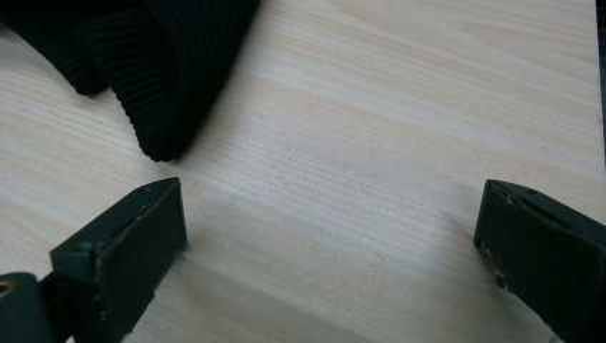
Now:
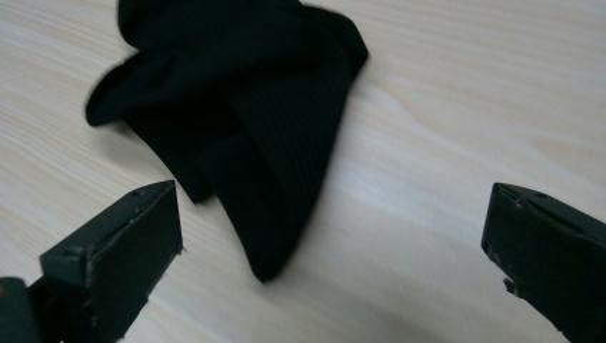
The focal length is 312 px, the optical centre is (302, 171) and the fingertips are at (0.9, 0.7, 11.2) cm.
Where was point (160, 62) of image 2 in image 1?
out of view
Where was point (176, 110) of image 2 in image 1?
out of view
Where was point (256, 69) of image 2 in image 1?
out of view
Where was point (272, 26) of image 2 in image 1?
out of view
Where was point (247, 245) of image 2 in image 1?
[141, 131]
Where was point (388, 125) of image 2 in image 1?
[310, 15]
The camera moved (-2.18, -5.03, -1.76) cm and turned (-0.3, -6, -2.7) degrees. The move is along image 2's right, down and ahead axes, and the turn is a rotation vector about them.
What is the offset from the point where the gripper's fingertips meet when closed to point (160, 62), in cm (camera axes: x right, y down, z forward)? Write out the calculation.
In image 1: out of view, so can't triangulate
Depth ≈ 18.0 cm
Right of the camera = (x − centre x) × depth ÷ focal length = (160 − 302) × 18.0 ÷ 312 = -8.2 cm
Down from the camera = (y − centre y) × depth ÷ focal length = (62 − 171) × 18.0 ÷ 312 = -6.3 cm
From the fingertips = (right, down, depth) − fingertips = (-8.2, -6.3, 18.0) − (0.9, 0.7, 11.2) = (-9.1, -7.0, 6.8) cm
Would the fingertips close on that exact spot? no
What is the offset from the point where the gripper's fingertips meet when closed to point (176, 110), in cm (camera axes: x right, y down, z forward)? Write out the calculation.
In image 1: out of view, so can't triangulate
Depth ≈ 16.7 cm
Right of the camera = (x − centre x) × depth ÷ focal length = (176 − 302) × 16.7 ÷ 312 = -6.7 cm
Down from the camera = (y − centre y) × depth ÷ focal length = (110 − 171) × 16.7 ÷ 312 = -3.3 cm
From the fingertips = (right, down, depth) − fingertips = (-6.7, -3.3, 16.7) − (0.9, 0.7, 11.2) = (-7.6, -4.0, 5.5) cm
Would the fingertips close on that exact spot? no
